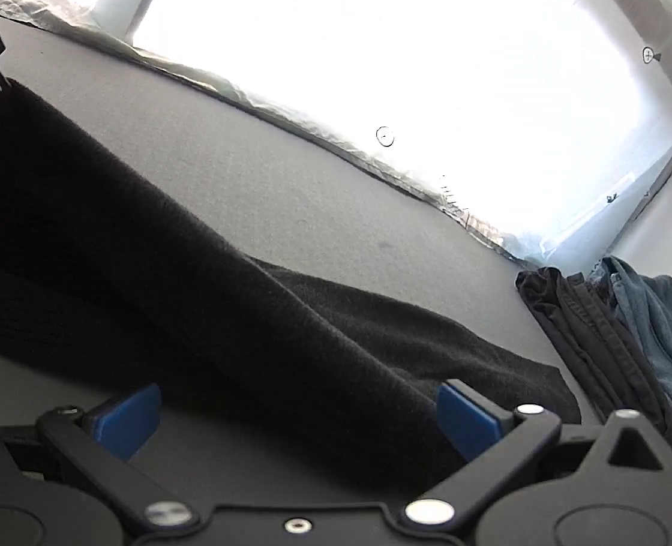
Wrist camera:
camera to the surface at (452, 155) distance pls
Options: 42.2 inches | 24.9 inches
24.9 inches
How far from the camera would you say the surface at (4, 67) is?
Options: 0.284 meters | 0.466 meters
0.284 meters
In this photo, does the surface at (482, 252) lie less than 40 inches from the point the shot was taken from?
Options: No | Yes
Yes
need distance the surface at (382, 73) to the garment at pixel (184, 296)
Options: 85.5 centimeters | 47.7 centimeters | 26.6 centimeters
47.7 centimeters
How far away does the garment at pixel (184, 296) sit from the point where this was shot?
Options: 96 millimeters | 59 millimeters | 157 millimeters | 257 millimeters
157 millimeters
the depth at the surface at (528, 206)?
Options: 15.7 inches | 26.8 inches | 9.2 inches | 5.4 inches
26.8 inches
